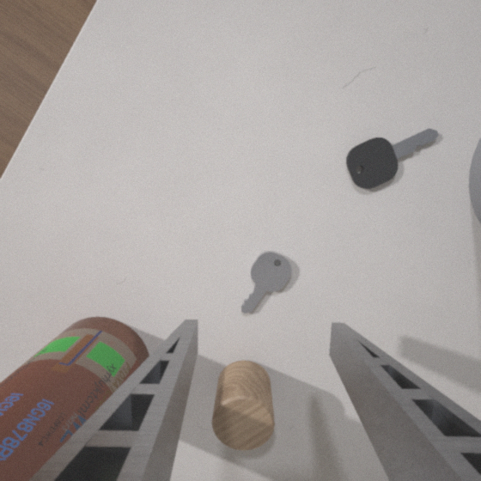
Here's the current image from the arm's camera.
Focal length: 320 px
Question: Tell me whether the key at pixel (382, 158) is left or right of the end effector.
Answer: right

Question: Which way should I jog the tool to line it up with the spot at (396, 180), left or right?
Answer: right

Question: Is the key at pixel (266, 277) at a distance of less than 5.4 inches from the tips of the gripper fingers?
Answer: Yep

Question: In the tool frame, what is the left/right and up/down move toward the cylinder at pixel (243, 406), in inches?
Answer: left by 0.2, down by 2.3

